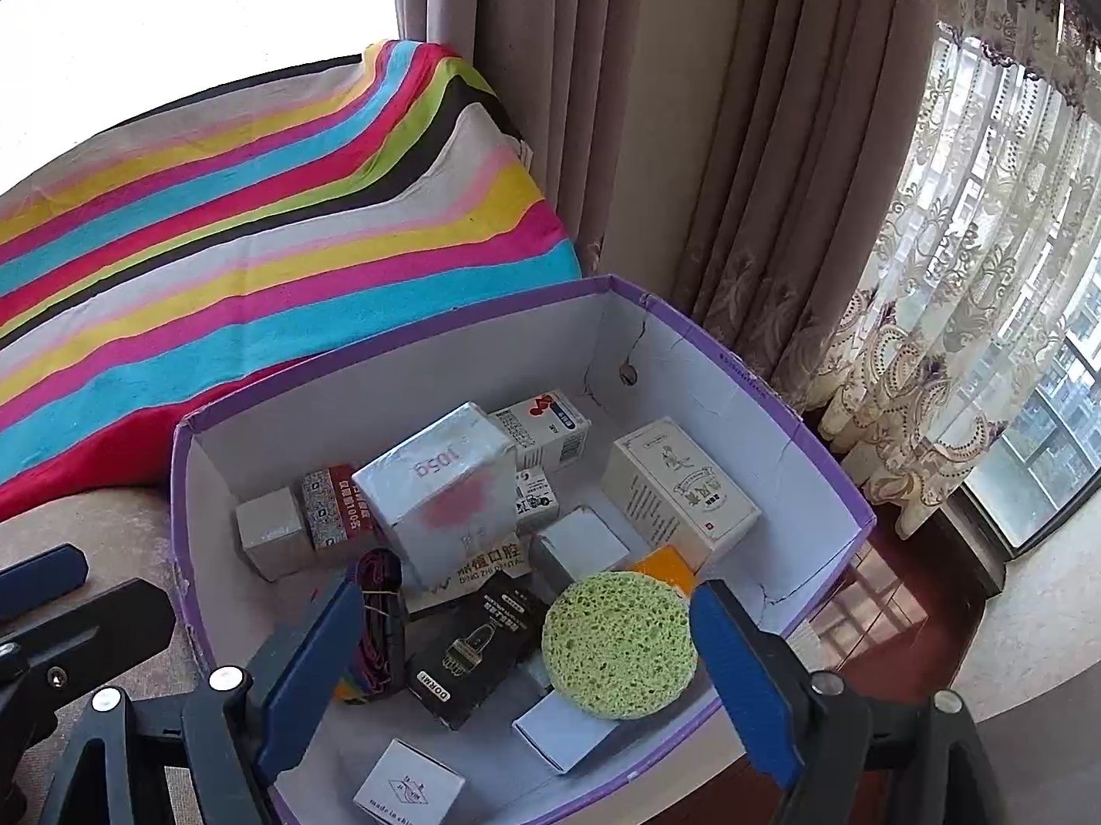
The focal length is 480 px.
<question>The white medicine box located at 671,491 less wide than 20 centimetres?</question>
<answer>yep</answer>
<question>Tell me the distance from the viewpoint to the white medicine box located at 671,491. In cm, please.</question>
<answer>approx. 27.7 centimetres</answer>
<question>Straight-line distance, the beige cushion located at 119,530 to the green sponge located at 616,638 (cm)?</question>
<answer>approx. 23.8 centimetres</answer>
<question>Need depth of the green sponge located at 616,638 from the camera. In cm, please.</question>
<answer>approx. 19.9 centimetres</answer>
